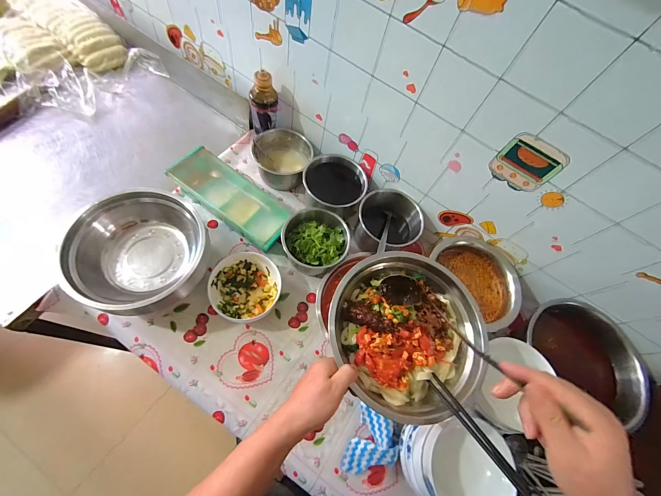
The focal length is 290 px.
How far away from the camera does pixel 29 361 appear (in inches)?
43.28

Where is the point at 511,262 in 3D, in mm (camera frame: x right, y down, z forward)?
(424, 34, 672)

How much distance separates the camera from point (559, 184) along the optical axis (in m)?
0.494

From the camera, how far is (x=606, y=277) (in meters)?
0.569

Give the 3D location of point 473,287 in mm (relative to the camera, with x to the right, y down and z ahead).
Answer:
(335, 92, 669)

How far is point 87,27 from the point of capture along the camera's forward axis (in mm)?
867

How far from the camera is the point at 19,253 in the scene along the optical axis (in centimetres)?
60.8

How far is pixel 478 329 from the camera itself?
454 millimetres

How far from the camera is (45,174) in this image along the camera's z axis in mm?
694

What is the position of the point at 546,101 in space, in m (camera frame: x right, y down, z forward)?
(0.317, -0.216, 0.421)

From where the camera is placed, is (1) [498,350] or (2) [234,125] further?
(2) [234,125]

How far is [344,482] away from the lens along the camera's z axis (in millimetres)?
524

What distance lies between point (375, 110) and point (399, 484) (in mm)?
739

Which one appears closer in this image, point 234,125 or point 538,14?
point 538,14

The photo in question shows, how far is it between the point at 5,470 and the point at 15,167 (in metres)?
1.104

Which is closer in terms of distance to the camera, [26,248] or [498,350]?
[498,350]

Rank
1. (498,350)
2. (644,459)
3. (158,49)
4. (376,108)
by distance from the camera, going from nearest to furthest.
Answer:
(498,350) < (376,108) < (158,49) < (644,459)

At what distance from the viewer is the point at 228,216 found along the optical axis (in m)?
0.650

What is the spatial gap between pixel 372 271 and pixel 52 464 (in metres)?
1.362

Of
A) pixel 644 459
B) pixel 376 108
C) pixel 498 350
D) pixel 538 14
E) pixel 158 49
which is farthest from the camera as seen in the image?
pixel 644 459

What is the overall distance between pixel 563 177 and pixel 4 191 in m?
1.148

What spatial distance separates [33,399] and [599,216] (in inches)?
69.97

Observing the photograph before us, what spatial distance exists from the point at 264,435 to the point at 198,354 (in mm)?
324
